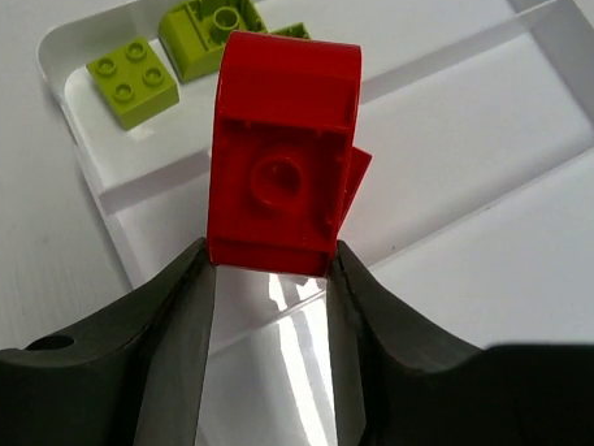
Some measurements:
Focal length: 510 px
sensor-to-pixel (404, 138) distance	11 in
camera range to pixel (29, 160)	10 in
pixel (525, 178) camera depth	11 in
